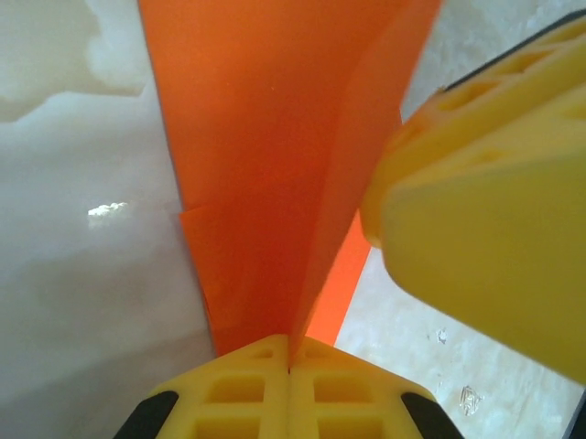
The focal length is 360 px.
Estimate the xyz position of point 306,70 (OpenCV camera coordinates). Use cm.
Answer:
(0.6, -5.0, 11.8)

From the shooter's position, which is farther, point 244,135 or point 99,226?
point 244,135

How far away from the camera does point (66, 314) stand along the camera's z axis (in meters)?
0.077

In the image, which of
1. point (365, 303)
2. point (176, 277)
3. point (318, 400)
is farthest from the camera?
point (365, 303)

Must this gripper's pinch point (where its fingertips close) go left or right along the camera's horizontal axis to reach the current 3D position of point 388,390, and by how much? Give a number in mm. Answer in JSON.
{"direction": "right", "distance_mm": 17}

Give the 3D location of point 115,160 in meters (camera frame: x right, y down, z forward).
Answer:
(-0.040, -0.014, 0.083)

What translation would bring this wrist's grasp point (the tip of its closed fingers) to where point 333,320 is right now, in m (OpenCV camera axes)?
(0.015, -0.001, 0.030)

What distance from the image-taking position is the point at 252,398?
0.072m

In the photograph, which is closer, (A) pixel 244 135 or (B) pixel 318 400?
(B) pixel 318 400

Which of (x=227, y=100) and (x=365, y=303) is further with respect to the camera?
(x=365, y=303)

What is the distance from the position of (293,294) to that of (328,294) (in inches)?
0.83

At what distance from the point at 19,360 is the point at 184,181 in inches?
2.04

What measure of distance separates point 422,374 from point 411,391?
0.103 meters

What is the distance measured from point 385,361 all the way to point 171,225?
9.9 cm

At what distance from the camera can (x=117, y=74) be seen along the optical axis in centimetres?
8.4

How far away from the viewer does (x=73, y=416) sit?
7.7cm

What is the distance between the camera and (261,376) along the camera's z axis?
0.070 meters

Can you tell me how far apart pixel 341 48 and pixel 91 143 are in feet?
0.290

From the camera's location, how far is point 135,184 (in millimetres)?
86

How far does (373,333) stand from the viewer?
0.445ft

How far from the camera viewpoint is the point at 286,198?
0.357 feet

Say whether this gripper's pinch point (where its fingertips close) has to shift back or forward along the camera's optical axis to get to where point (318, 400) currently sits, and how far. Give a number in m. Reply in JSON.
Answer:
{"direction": "back", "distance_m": 0.022}

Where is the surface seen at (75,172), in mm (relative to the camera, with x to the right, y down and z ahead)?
(-46, -11, 78)

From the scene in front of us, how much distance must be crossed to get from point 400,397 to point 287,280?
0.164 ft

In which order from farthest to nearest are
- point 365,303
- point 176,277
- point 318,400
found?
point 365,303, point 176,277, point 318,400

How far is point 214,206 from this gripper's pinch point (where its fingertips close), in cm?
4.4

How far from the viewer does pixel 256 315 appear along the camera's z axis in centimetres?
10.2
